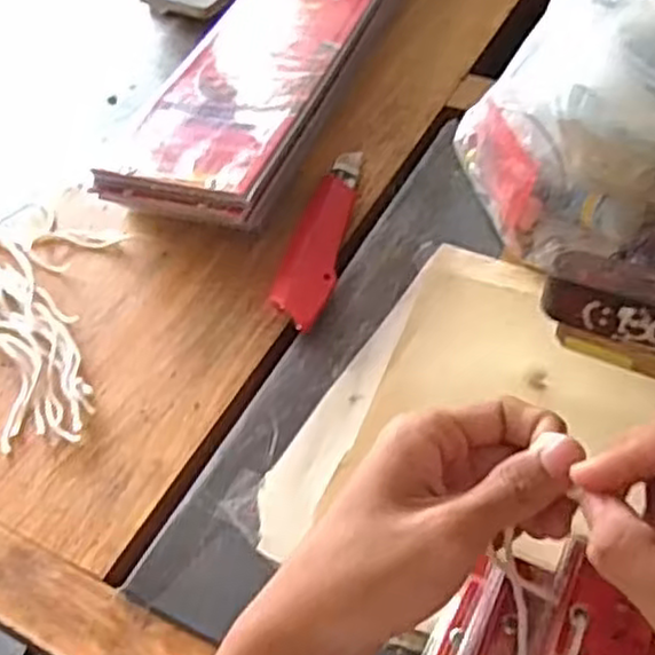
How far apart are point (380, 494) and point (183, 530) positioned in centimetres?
13.9

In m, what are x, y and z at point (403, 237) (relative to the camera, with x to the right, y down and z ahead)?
(0.048, -0.057, 0.511)

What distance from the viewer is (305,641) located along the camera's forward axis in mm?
282

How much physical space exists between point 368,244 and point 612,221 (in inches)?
5.89

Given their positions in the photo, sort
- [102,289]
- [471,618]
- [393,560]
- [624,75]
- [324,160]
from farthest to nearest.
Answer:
[324,160], [102,289], [624,75], [471,618], [393,560]

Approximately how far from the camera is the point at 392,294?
0.480 meters

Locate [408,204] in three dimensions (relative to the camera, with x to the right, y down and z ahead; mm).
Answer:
(54, -82, 534)

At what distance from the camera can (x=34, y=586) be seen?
1.250 ft

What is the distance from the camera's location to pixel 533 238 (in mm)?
473

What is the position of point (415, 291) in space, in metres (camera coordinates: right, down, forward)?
(0.052, -0.022, 0.479)

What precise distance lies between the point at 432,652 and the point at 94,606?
15.3 cm

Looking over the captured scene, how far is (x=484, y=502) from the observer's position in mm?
282

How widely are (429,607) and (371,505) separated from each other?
0.039m

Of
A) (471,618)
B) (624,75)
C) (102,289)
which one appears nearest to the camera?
(471,618)

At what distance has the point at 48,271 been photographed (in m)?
0.517

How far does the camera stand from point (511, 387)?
42.8 cm

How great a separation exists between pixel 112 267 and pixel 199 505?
0.641 ft

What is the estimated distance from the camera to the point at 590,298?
36.5cm

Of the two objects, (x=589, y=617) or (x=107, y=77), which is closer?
(x=589, y=617)

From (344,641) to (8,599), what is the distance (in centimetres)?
18.0

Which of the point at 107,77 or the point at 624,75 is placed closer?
the point at 624,75

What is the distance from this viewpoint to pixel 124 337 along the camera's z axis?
1.579 ft

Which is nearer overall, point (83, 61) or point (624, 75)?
point (624, 75)
